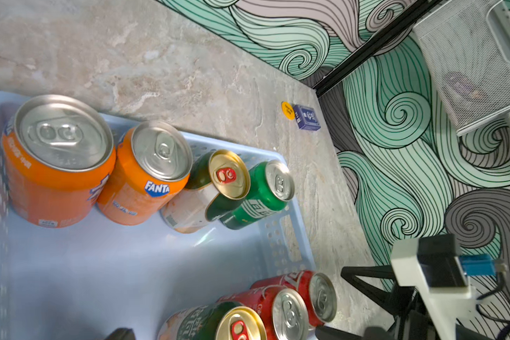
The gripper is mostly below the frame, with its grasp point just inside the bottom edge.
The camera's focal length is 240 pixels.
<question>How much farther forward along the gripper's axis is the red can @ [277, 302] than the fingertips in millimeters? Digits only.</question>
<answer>107</answer>
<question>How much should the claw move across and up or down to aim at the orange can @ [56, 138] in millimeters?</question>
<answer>126 to the left, 55 up</answer>
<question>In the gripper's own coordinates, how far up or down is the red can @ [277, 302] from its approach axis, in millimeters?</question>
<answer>100 down</answer>
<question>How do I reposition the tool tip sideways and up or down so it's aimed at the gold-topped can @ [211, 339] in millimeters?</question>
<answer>28 to the left, 79 down</answer>
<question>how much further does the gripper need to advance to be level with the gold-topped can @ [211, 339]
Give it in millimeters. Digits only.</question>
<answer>55</answer>
